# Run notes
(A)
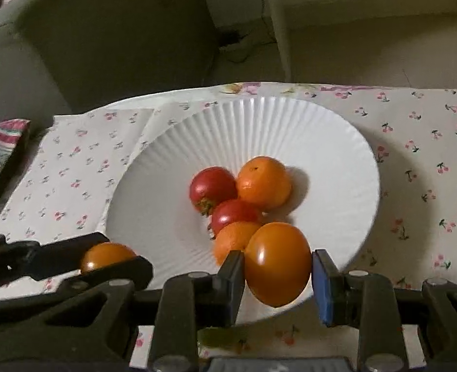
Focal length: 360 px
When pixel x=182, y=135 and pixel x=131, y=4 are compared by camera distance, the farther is pixel x=131, y=4.
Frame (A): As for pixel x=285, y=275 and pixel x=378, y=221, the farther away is pixel x=378, y=221.
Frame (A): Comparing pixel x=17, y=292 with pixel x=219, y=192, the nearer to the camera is pixel x=219, y=192.
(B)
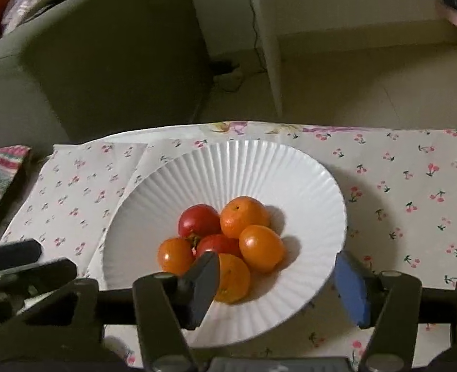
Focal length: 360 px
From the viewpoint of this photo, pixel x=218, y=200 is 351 mm away.
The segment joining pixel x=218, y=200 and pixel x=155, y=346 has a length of 286 mm.
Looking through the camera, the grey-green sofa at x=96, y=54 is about 584 mm away.
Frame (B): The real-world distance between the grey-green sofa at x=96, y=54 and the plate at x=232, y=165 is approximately 394 mm.
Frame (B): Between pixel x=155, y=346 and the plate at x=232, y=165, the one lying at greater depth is the plate at x=232, y=165.
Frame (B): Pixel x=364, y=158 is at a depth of 356 mm.
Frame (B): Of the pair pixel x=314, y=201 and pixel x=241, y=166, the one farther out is pixel x=241, y=166.
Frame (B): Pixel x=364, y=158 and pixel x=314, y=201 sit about 102 mm from each other.
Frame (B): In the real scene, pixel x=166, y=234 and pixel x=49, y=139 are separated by 325 mm, point to point.
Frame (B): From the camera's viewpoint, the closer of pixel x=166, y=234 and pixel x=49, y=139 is pixel x=166, y=234.
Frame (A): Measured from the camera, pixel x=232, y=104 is 330 mm away.
